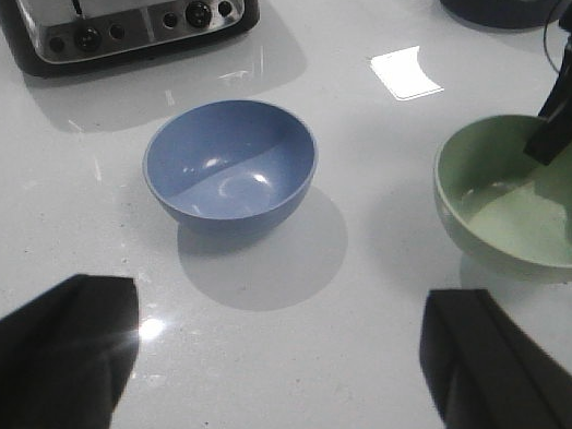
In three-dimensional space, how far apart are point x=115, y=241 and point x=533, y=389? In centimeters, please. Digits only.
39.5
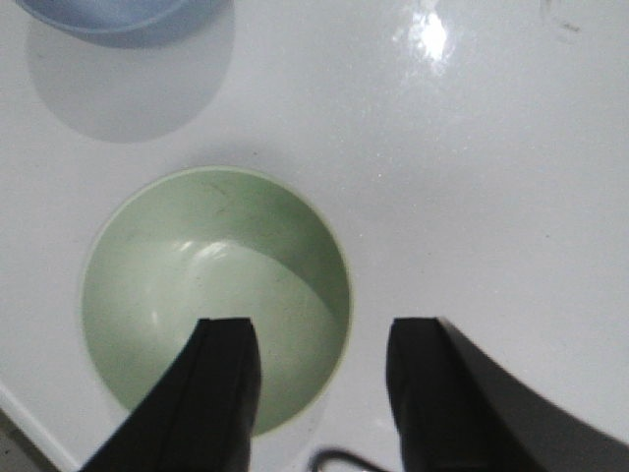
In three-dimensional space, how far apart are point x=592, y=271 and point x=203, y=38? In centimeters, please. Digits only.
27.0
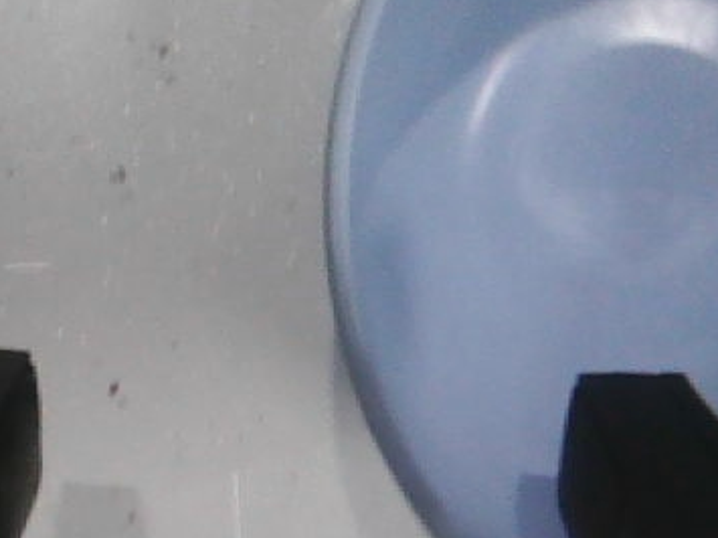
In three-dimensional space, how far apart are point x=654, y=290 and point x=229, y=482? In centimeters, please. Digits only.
8.7
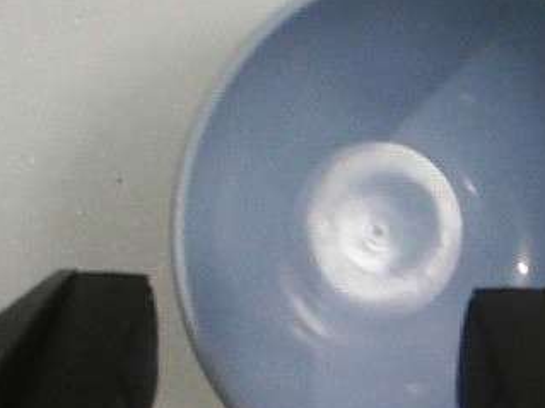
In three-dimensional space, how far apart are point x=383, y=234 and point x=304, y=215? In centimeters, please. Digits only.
2.9
